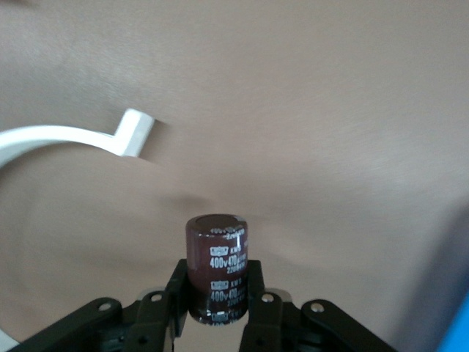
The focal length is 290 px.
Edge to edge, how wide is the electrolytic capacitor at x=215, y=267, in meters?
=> 0.028 meters.
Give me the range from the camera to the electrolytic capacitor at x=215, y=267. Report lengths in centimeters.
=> 12.7 centimeters.
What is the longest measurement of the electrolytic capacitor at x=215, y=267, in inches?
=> 2.0 inches.
